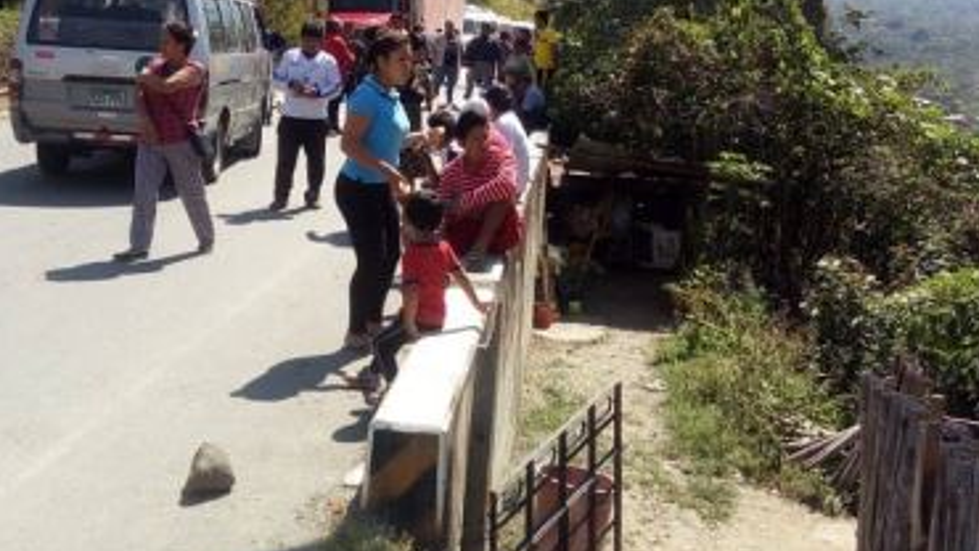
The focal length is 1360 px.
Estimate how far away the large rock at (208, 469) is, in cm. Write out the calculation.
Edge pixels: (207, 441), (207, 500)
Actual size ≈ 23.5 cm
Size in the image = 500 − 441 = 59 px
Depth = focal length × actual size ÷ size in the image = 1360 × 23.5 ÷ 59 = 541.7 cm
